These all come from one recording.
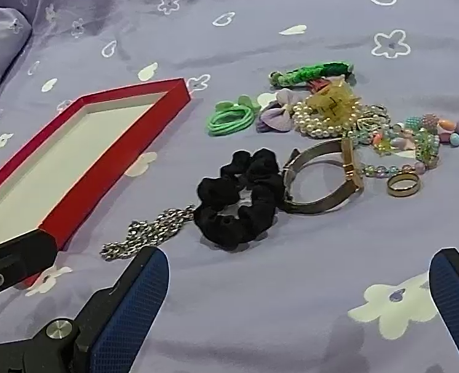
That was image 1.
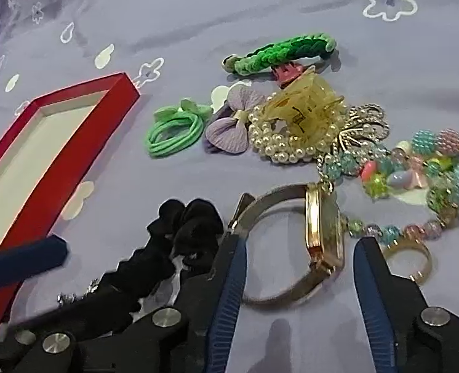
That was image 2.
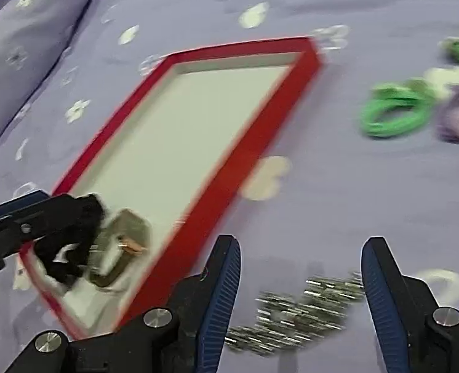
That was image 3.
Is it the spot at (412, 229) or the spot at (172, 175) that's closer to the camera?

the spot at (412, 229)

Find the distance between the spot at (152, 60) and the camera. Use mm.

~480 mm

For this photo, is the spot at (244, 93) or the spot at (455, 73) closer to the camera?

the spot at (455, 73)

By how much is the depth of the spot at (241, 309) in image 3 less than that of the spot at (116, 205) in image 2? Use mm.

55 mm

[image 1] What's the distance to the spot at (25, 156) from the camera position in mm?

~465 mm

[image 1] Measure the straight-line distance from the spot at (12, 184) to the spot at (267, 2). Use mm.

~455 mm

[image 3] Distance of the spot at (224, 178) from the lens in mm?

~247 mm

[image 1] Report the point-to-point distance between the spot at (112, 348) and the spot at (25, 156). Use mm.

~464 mm

